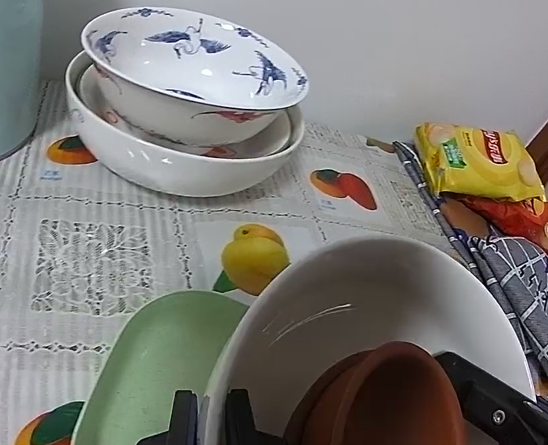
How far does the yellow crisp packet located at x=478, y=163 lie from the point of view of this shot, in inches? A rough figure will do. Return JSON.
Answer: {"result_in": 19}
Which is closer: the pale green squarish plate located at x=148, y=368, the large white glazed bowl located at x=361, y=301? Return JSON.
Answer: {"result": "large white glazed bowl"}
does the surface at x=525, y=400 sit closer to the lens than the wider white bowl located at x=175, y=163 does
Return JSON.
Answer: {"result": true}
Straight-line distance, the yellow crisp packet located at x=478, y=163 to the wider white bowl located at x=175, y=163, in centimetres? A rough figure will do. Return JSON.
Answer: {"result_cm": 39}
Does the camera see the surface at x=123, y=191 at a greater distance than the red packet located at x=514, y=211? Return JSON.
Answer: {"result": false}
